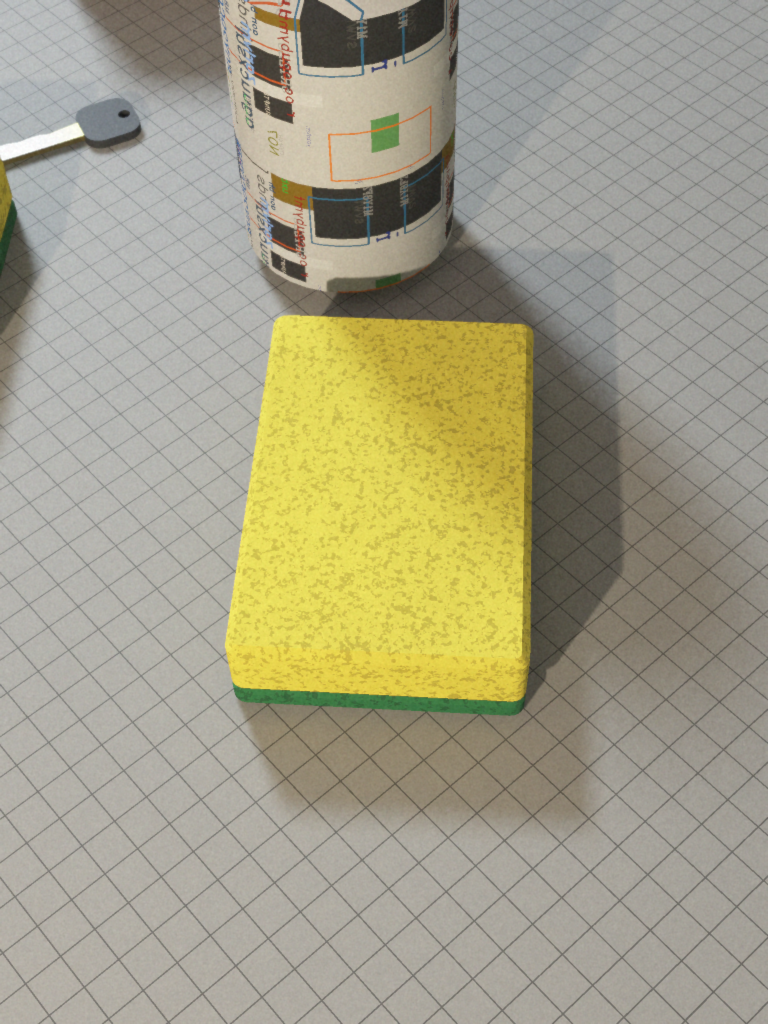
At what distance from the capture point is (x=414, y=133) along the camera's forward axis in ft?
1.277

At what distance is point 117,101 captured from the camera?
485 millimetres

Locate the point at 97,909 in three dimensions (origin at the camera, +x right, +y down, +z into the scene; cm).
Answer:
(-6.3, 8.8, 32.5)

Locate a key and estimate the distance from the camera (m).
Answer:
[88,128], 0.478 m

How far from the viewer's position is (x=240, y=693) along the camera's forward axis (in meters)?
0.351

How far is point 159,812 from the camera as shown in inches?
13.31

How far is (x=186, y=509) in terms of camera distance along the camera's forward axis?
38.9 centimetres

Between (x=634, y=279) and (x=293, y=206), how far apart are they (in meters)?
0.106

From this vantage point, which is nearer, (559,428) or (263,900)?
(263,900)

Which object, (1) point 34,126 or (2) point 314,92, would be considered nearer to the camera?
(2) point 314,92

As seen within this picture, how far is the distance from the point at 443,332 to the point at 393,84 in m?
0.065

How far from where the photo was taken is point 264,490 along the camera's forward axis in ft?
1.189

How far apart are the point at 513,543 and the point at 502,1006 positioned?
10.5 cm

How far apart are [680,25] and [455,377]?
0.665ft

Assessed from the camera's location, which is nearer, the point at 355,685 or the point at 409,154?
the point at 355,685

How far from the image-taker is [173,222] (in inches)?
17.92

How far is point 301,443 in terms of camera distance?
371 millimetres

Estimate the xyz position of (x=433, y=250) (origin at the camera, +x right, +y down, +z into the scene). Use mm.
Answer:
(15, -77, 431)
